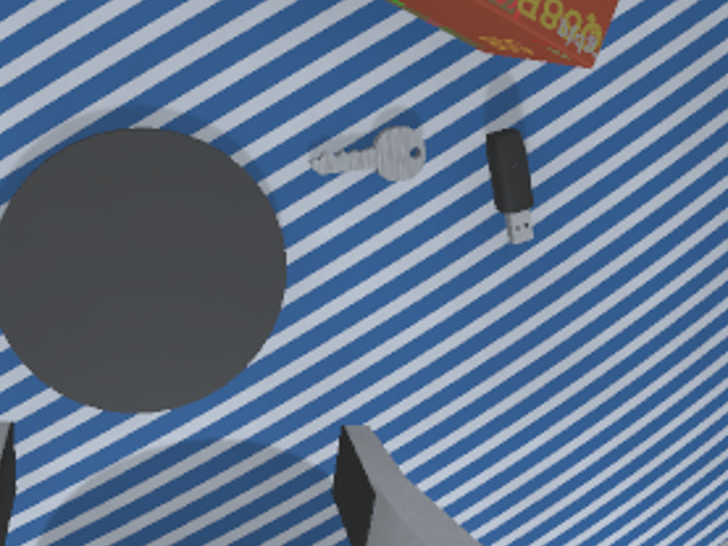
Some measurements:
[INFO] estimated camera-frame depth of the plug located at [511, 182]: 30.3 centimeters
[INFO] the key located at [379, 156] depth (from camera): 29.3 centimeters
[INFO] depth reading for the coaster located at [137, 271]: 27.9 centimeters
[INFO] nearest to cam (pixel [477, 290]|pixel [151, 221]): Pixel [151, 221]
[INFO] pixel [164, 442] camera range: 30.4 centimeters
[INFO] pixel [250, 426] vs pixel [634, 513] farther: Pixel [634, 513]
